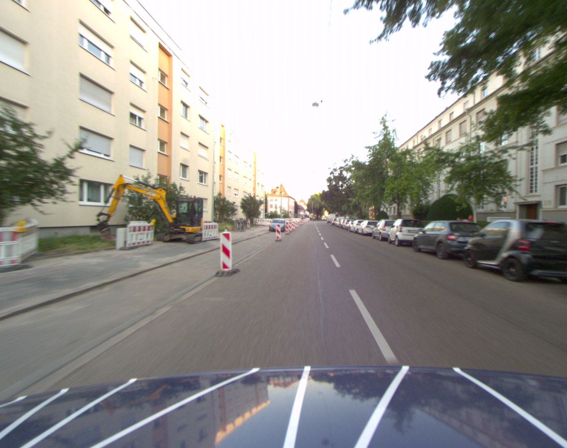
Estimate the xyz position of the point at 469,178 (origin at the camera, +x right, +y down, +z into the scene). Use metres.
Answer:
(11.14, -2.70, 16.30)

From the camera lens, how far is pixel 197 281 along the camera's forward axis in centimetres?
803

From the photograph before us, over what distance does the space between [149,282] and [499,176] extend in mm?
17854

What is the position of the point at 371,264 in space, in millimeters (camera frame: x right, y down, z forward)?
(3055, 1389, 9690)

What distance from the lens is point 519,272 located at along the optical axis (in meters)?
6.34

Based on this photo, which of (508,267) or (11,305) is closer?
(11,305)

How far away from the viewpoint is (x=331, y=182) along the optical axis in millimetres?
55518

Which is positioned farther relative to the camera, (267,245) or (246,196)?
(246,196)

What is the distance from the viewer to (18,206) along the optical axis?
1113 cm

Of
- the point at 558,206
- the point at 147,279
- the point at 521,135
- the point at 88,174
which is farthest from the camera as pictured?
the point at 521,135

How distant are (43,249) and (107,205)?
7.51 meters

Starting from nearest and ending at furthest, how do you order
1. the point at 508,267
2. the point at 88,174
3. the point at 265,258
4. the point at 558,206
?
the point at 508,267 → the point at 265,258 → the point at 88,174 → the point at 558,206

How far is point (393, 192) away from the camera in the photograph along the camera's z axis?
27756 millimetres

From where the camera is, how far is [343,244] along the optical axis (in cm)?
1752

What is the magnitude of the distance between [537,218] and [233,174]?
39.0 m

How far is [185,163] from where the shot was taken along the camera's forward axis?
26994 millimetres

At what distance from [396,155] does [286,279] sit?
26159 millimetres

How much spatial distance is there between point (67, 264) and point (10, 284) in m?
2.78

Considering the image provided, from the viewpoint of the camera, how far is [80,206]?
16.2 metres

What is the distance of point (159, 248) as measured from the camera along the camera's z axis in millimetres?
14788

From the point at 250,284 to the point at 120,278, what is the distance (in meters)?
3.45

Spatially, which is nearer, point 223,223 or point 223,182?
point 223,223

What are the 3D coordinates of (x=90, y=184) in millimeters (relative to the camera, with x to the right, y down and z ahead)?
(-10911, -2260, 17602)
